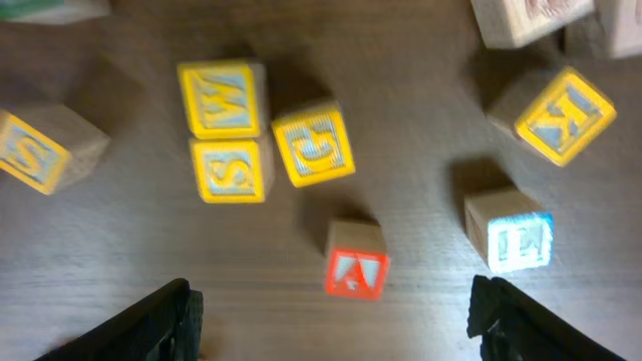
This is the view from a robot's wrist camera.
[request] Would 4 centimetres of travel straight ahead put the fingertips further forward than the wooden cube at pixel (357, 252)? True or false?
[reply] False
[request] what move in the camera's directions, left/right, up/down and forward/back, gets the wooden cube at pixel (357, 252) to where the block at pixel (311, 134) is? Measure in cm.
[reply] Left 2.3 centimetres, then up 5.8 centimetres, then back 2.4 centimetres
